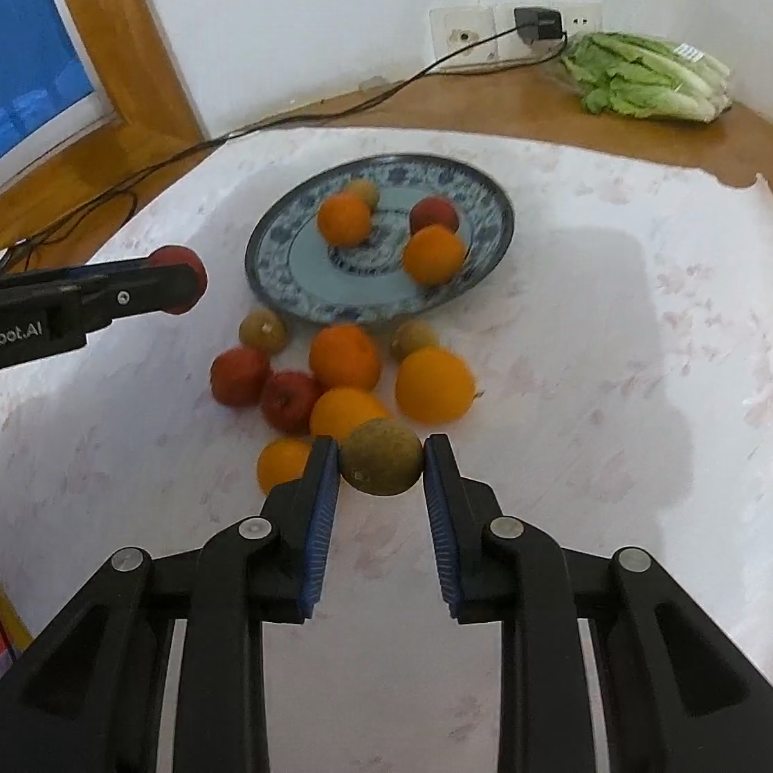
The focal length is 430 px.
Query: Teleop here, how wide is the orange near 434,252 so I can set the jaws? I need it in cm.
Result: Best guess: 3.4 cm.
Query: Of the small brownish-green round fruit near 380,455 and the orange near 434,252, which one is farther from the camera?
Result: That would be the orange.
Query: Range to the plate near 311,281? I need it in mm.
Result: Depth: 265 mm.
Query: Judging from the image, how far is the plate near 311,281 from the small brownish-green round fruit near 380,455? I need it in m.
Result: 0.172 m or so.
